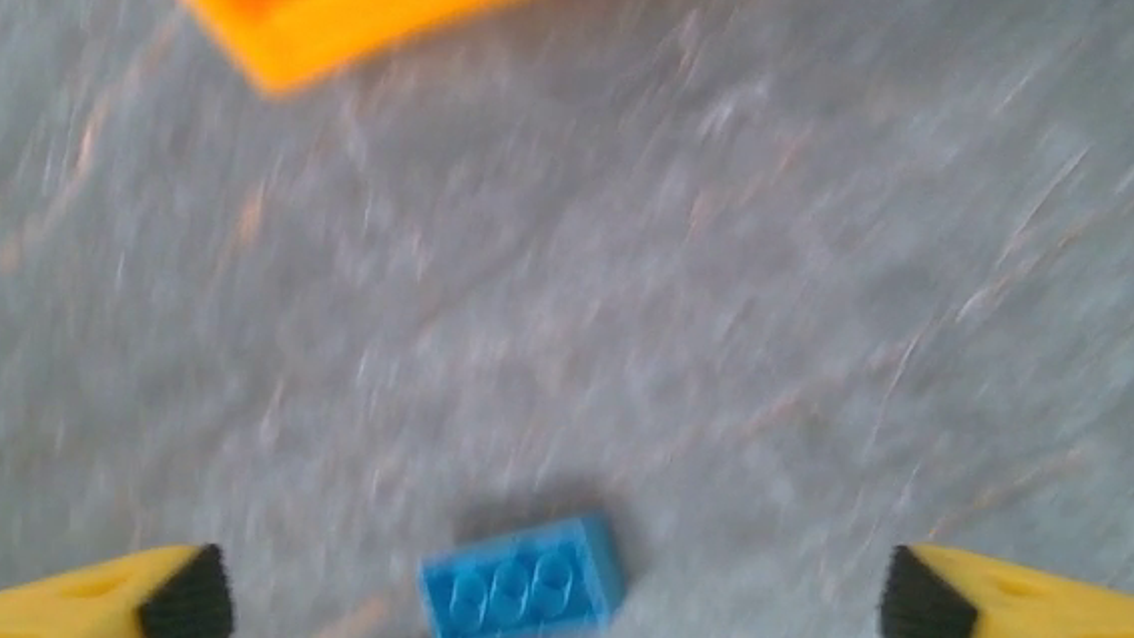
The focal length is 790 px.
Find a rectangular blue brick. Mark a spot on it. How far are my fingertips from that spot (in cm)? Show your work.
Where the fingertips would meet: pixel (555, 581), depth ≈ 9.3 cm
Rectangular blue brick: pixel (532, 588), depth ≈ 25.3 cm
Ahead = object depth - fingertip depth = 25.3 - 9.3 = 16.0 cm
Right of the fingertips ≈ -0.7 cm
Down from the fingertips ≈ 6.3 cm
Straight-line distance = sqrt(ahead^2 + right^2 + down^2) = sqrt(16.0^2 + (-0.7)^2 + 6.3^2) = 17.2 cm
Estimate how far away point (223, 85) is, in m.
0.34
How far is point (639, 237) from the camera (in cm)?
26.2
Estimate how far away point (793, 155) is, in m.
0.24
